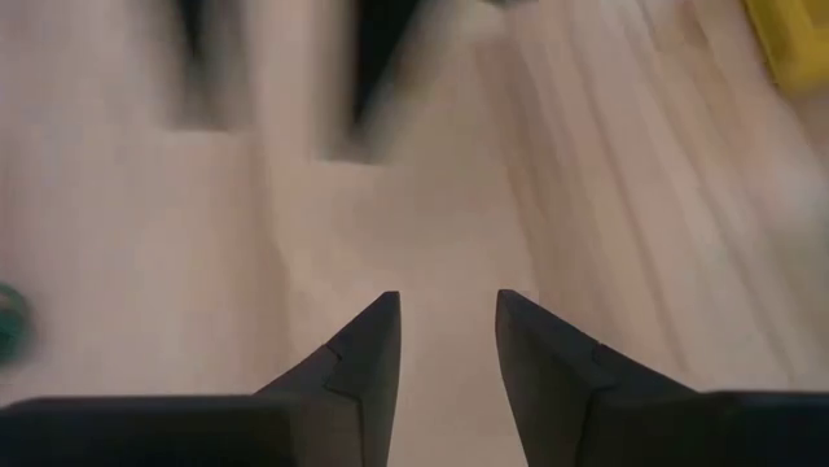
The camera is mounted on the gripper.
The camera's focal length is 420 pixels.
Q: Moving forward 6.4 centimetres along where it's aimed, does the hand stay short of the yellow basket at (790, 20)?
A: yes
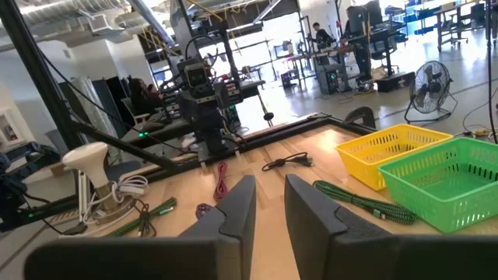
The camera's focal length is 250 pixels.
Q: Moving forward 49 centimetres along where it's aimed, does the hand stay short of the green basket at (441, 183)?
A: no
